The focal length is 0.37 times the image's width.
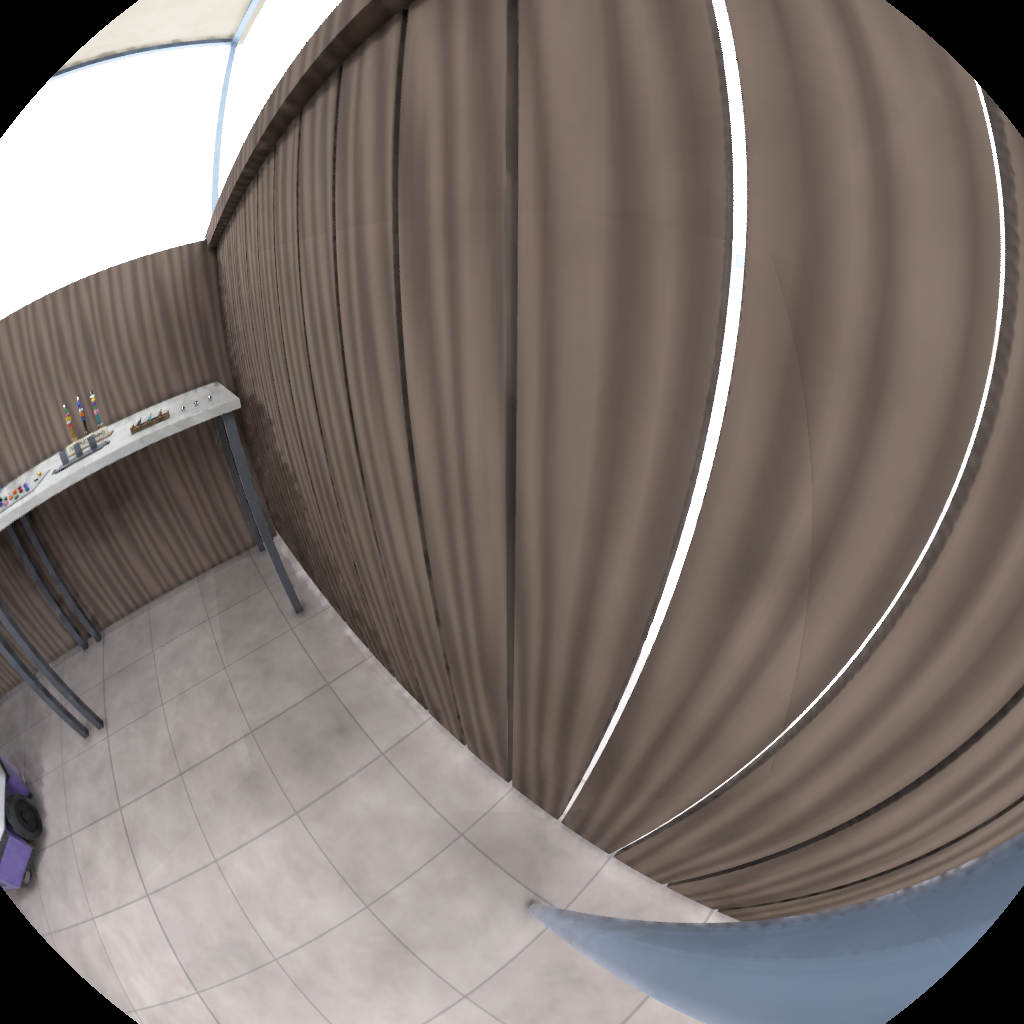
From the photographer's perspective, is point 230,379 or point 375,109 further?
point 230,379

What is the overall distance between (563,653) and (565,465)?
8.01 inches

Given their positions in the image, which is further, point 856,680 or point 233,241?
point 233,241

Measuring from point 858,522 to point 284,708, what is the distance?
128.2 cm

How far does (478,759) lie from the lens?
0.829 metres

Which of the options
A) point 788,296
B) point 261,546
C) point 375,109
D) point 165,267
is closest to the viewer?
point 788,296

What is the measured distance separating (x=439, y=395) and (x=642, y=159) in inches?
10.19

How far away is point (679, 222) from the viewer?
14.6 centimetres

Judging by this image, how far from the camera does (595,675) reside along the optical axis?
34.8cm

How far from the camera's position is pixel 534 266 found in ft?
0.710

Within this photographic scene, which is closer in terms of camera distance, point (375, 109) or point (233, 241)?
point (375, 109)

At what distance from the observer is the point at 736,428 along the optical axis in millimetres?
178

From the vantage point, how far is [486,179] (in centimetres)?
20.2

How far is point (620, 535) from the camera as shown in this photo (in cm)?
26.3

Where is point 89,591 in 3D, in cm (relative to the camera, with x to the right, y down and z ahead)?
(-183.1, 34.4, 88.9)

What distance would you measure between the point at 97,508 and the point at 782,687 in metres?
1.982

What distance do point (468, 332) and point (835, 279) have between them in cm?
25.6

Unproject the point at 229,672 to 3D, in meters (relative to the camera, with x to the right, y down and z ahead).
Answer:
(-0.953, 0.542, 0.962)

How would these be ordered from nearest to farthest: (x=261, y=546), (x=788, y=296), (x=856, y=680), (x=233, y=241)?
(x=788, y=296)
(x=856, y=680)
(x=233, y=241)
(x=261, y=546)

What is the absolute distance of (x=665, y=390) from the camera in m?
0.198

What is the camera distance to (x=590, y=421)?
0.795ft

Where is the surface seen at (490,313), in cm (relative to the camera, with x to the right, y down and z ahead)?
(-1.6, -14.8, 25.8)

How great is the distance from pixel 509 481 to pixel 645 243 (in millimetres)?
217
